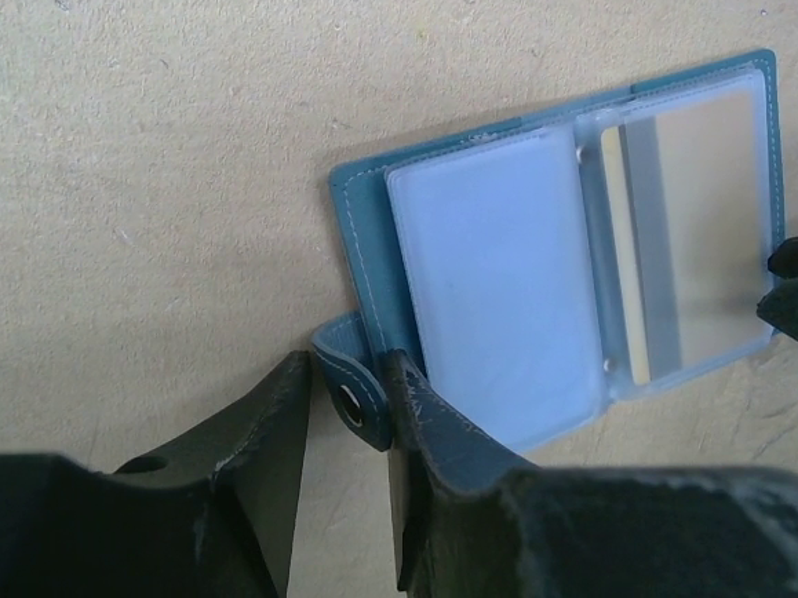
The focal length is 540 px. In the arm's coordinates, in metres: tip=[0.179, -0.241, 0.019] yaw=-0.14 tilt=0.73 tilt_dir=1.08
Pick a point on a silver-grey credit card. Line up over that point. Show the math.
Silver-grey credit card: pixel (688, 226)
Going straight down, the gripper lands at: (346, 362)
Error right in the picture ~ 0.113 m
Error up in the picture ~ 0.036 m
Picture right, in the arm's axes = (cos(yaw), sin(yaw)) = (cos(-0.14), sin(-0.14)) = (0.990, -0.140)
Picture up, in the arm's axes = (-sin(yaw), cos(yaw)) = (0.140, 0.990)
Move = error right * picture right + error up * picture up = 0.113 * (0.990, -0.140) + 0.036 * (0.140, 0.990) = (0.117, 0.020) m
Goal = tip + move = (0.179, -0.241) + (0.117, 0.020) = (0.296, -0.221) m
Length of the move = sqrt(0.117**2 + 0.020**2) = 0.119 m
Already lined up (within 0.02 m)? 0.119 >= 0.02, so no
